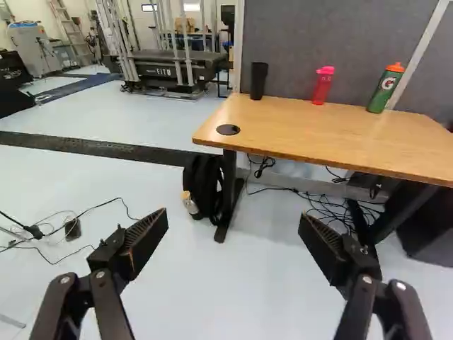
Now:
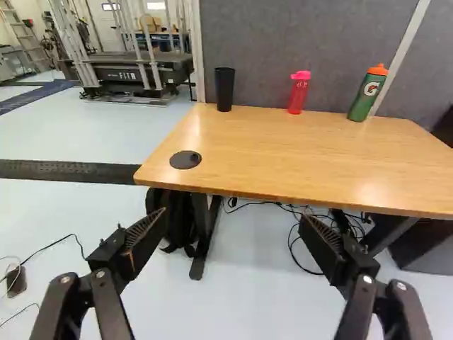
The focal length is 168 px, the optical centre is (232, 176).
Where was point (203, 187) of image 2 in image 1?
[242, 146]
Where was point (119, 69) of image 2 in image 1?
[157, 65]
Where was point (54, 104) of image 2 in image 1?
[97, 94]
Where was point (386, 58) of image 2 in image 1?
[404, 58]
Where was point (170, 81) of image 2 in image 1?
[201, 78]
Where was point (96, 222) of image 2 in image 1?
[137, 191]
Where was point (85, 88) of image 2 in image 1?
[126, 82]
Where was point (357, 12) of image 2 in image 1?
[378, 18]
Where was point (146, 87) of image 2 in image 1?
[179, 83]
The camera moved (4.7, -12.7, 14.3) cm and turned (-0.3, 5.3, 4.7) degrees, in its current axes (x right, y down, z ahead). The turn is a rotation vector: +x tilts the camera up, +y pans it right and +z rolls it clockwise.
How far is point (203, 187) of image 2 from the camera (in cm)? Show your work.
Same point in image 1: (242, 146)
Lens distortion: small
Corrected for the turn = (242, 146) rotated by (0.3, -5.3, -4.7) degrees = (224, 145)
Disparity in y = 145 - 187 = -42 px
Pixels from centre = 145 - 176 = -31 px
Depth = (focal length * move down - pixels from centre * move ahead) / disparity = (168 * (-12.7) - (-31) * 14.3) / (-42) = (-2133.6 - (-443.3)) / (-42) = -1690.3 / (-42) = 40.2 cm
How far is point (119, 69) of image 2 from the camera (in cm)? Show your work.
Same point in image 1: (157, 65)
Lens distortion: small
Corrected for the turn = (157, 65) rotated by (0.3, -5.3, -4.7) degrees = (128, 66)
Disparity in x = 128 - 119 = 9 px, too small to triangulate
Estimated depth ~ 238.0 cm
